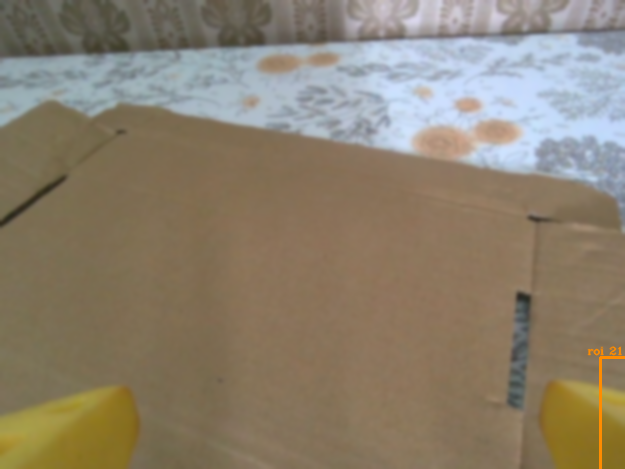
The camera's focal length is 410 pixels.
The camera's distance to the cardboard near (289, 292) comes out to 19.7 cm.
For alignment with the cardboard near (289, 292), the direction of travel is left.
